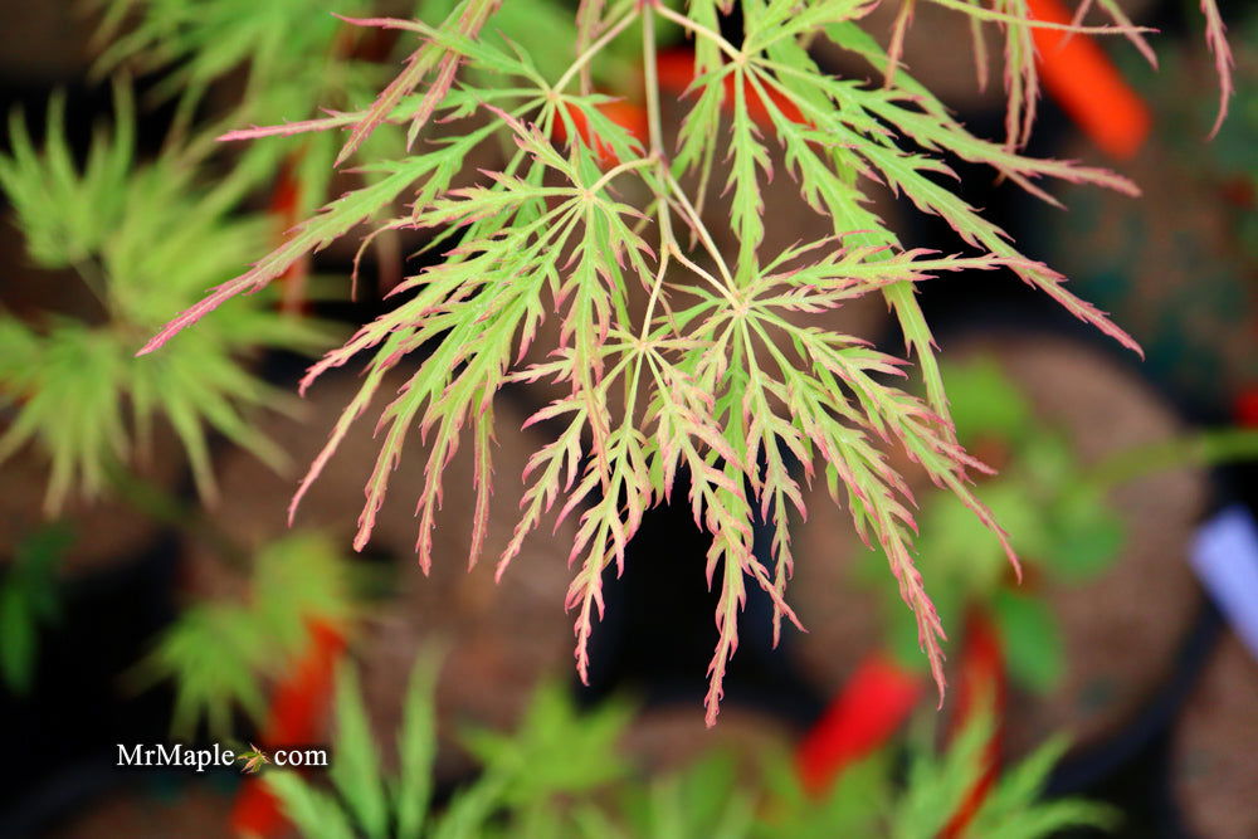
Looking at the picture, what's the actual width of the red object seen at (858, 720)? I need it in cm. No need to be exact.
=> That'd be about 3 centimetres.
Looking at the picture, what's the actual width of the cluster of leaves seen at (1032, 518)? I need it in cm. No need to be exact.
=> That'd be about 10 centimetres.
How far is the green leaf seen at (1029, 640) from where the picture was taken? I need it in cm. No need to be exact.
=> 45 centimetres or so.
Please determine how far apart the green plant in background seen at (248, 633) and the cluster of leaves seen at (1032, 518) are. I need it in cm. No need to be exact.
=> They're about 30 centimetres apart.
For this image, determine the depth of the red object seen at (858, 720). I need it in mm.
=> Somewhere near 477 millimetres.
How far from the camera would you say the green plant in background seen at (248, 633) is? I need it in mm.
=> Roughly 443 millimetres from the viewpoint.
